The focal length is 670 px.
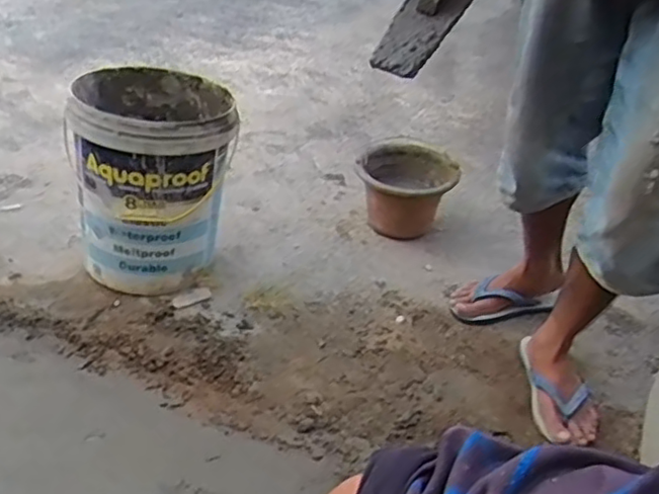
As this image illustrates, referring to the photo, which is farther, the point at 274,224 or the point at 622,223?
the point at 274,224

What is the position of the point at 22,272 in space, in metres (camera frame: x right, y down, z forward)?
(-0.628, 0.053, 1.381)

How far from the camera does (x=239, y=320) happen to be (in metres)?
1.322

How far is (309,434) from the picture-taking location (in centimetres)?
111.9

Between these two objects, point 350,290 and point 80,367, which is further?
point 350,290

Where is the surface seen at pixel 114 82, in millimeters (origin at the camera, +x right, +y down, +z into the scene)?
(-436, -334, 1371)

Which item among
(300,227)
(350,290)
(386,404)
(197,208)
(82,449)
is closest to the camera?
(82,449)

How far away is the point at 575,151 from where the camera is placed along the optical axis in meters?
1.166

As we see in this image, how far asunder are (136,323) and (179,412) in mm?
233

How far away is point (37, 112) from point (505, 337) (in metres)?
1.590

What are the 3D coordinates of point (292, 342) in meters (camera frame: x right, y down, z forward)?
(-0.072, 0.183, 1.288)

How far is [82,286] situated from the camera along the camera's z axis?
135.0cm

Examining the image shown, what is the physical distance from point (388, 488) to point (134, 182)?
1.001 metres

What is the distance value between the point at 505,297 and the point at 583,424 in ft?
1.051

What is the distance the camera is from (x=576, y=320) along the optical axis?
119.8 cm

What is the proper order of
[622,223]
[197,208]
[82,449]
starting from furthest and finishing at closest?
[197,208] → [82,449] → [622,223]

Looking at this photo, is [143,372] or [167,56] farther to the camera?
[167,56]

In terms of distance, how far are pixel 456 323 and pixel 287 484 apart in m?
0.533

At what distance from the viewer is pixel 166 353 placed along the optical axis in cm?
123.2

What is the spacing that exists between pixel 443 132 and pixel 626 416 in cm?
121.4

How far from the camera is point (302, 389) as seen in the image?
1186 millimetres

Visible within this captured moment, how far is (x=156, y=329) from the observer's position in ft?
4.203

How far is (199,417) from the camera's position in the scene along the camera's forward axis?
1.130 metres
